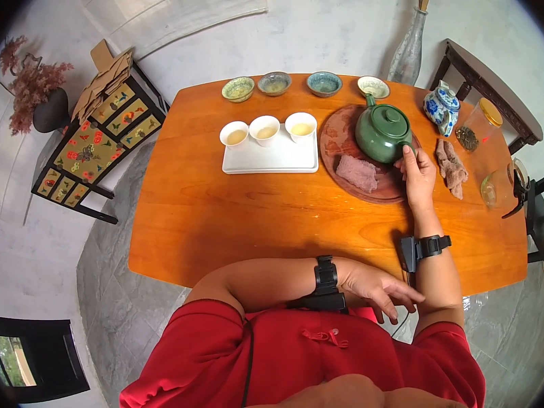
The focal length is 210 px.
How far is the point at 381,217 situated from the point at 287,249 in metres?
0.20

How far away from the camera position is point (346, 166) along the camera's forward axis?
0.36 metres

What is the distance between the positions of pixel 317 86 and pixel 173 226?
500mm

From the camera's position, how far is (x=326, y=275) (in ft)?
0.99

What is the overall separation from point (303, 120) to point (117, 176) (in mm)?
1789

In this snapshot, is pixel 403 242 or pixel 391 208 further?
pixel 391 208

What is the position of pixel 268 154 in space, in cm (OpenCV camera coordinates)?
(-0.7, -10.5, 43.4)

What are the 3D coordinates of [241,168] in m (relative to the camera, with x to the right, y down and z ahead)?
(-0.066, -0.077, 0.444)

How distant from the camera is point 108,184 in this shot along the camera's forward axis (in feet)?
4.77

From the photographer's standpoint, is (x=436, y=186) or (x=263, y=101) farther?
(x=263, y=101)

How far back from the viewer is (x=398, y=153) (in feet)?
1.12

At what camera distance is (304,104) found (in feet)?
1.59

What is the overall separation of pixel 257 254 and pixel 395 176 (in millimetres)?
331

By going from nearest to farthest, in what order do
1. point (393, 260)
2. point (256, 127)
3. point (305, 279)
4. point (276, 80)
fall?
point (305, 279) < point (393, 260) < point (256, 127) < point (276, 80)

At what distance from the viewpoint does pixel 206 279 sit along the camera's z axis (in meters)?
0.31

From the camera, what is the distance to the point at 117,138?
819 mm

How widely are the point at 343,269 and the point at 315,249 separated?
8.0cm

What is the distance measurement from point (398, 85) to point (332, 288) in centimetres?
58.1

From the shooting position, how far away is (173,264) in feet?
1.36

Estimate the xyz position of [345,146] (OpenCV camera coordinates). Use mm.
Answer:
(154, -123, 414)

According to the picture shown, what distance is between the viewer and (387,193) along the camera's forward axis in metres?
0.37

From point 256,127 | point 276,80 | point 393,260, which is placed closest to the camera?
point 393,260

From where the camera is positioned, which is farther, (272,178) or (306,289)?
(272,178)
